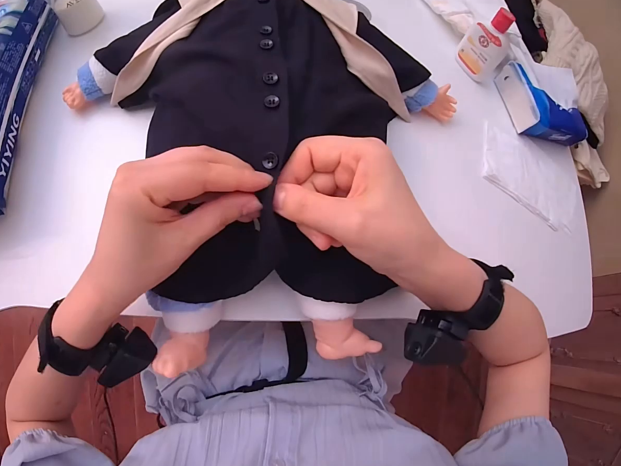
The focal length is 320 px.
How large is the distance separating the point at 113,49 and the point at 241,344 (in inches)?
15.16

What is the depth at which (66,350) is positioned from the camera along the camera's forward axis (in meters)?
0.165

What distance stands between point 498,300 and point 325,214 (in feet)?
0.517

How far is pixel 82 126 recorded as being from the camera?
287mm

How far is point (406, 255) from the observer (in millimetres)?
178

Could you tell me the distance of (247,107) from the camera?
19.9 centimetres

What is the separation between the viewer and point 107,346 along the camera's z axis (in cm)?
19.7

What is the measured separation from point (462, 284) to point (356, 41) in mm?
241

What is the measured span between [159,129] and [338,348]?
240mm

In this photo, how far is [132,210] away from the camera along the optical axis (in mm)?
146

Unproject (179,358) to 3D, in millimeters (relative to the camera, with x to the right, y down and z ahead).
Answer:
(-96, 95, 213)

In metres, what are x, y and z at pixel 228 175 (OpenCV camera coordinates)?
(-0.044, -0.032, 0.171)

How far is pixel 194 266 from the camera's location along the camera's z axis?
21.6 centimetres

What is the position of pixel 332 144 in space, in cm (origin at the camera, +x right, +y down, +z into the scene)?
(1.4, -5.2, 18.5)

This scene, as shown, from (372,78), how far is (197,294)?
0.855 ft

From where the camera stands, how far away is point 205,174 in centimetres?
16.2

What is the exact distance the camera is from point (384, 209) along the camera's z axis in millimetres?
171

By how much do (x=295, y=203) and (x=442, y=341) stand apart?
15.3 cm
